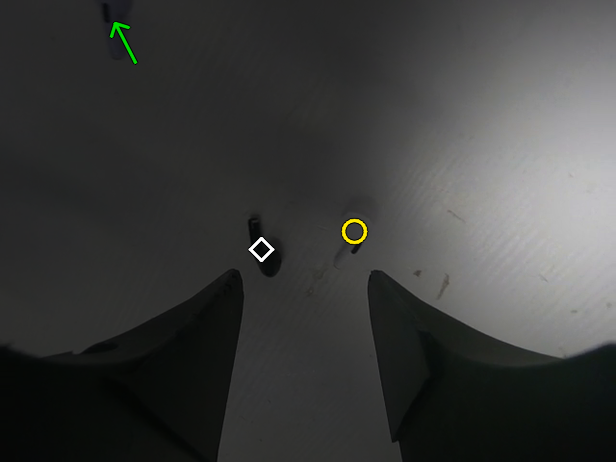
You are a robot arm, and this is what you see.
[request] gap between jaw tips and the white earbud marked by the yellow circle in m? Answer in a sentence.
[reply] The fingertips are 0.058m from the white earbud marked by the yellow circle.
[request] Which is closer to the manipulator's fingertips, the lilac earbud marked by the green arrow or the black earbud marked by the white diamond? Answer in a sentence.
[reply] Go with the black earbud.
